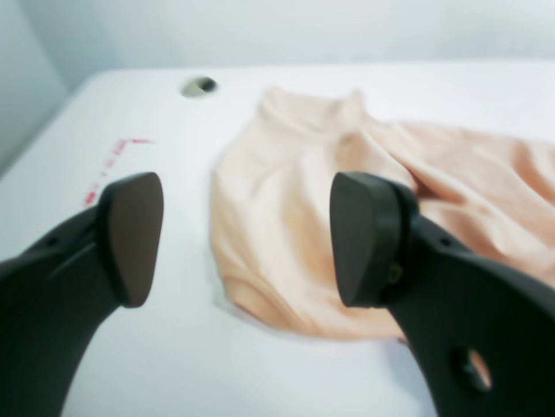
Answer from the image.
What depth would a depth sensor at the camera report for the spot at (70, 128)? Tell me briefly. The spot at (70, 128) sits about 46.9 cm away.
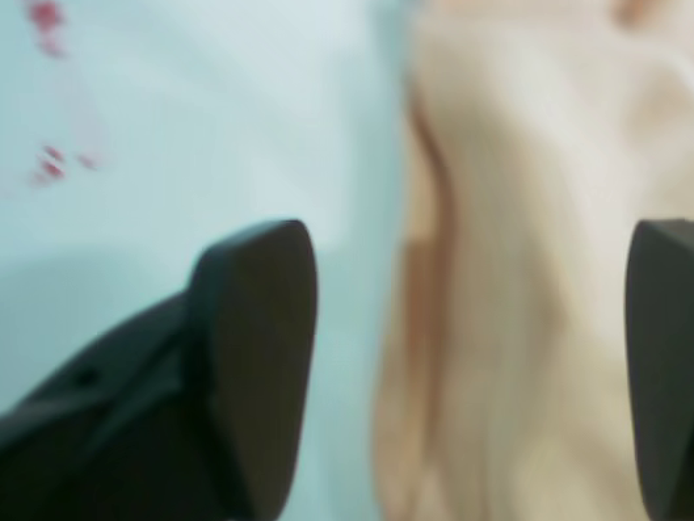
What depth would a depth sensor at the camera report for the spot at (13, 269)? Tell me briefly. The spot at (13, 269) sits about 23.3 cm away.
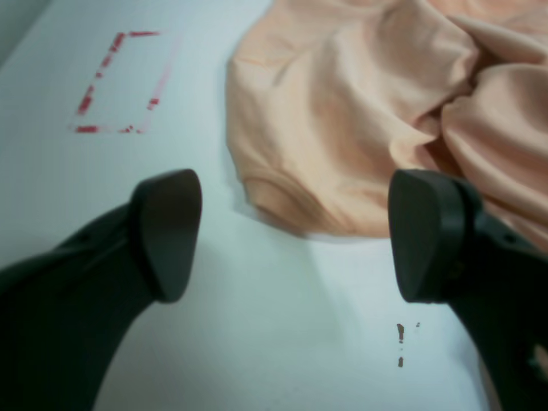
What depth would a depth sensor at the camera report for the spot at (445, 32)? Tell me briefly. The spot at (445, 32) sits about 22.6 cm away.
